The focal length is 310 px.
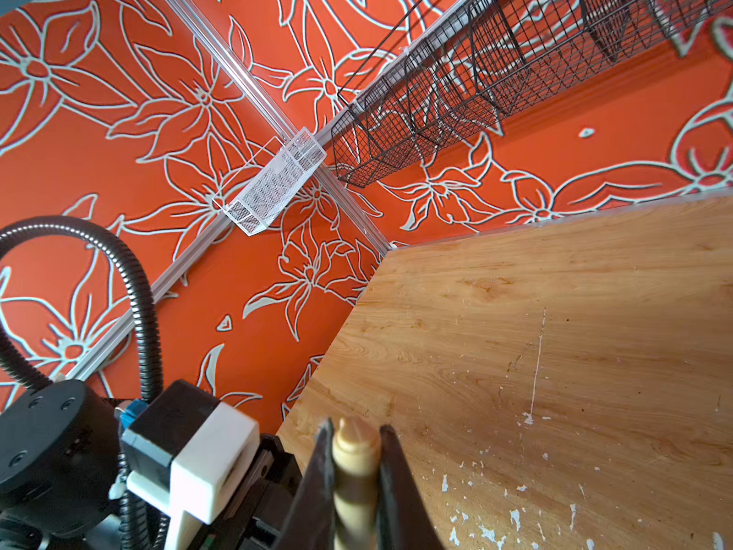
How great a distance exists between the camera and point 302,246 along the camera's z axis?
2.940ft

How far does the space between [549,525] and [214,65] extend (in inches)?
41.54

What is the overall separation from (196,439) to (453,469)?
41.4 centimetres

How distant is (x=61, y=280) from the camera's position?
1.932 ft

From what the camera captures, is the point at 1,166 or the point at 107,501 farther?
the point at 1,166

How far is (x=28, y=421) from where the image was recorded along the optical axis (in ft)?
0.55

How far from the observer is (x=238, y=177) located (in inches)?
31.44

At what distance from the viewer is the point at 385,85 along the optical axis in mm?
583

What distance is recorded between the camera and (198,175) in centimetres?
74.2

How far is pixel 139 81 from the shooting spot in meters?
0.68

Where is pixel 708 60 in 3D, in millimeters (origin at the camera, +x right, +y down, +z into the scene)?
(413, -243, 378)

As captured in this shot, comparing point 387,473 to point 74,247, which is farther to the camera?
point 74,247

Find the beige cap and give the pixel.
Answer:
[354,475]

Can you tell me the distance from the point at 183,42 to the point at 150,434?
93.4 cm

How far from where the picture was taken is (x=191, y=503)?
0.12 metres

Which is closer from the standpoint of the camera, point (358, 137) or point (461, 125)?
point (461, 125)

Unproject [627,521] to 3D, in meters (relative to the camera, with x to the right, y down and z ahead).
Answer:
(0.246, 0.217, 0.304)

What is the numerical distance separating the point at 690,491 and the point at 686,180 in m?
0.41
